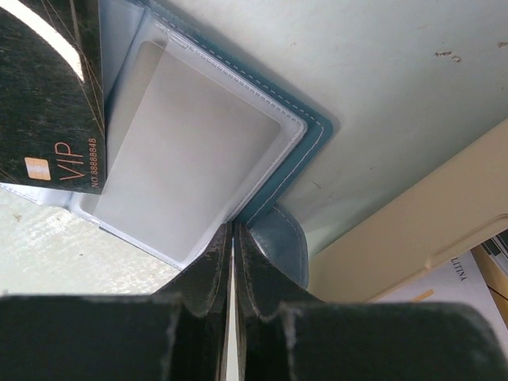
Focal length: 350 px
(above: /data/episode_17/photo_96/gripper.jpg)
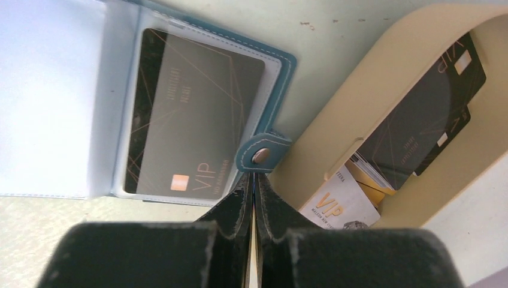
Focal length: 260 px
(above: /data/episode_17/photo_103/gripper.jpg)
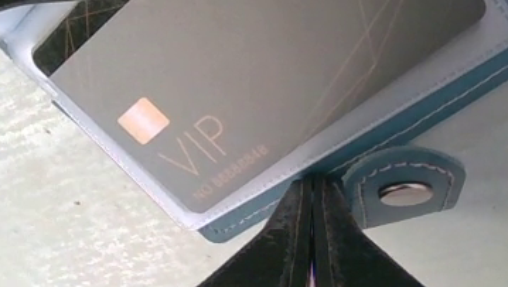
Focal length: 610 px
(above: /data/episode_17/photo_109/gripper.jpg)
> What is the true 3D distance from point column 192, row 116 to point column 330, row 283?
approx. 0.07 m
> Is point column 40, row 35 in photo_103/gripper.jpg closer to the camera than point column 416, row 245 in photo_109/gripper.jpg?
yes
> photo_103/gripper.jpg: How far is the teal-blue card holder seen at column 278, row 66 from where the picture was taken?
approx. 0.13 m
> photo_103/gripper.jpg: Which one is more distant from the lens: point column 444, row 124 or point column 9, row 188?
point column 444, row 124
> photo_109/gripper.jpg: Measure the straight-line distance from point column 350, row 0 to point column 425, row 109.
approx. 0.03 m
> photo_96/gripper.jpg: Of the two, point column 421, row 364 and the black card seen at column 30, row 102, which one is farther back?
the black card seen at column 30, row 102
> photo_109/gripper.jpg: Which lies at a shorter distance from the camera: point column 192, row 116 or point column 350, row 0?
point column 350, row 0
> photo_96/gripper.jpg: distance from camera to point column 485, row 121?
approx. 0.12 m
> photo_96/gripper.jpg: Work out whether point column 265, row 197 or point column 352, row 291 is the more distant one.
point column 265, row 197
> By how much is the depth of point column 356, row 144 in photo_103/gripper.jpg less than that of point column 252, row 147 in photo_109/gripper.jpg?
0.03 m
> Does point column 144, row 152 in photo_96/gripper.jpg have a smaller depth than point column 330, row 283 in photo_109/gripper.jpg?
no
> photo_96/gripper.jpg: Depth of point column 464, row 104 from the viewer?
approx. 0.12 m
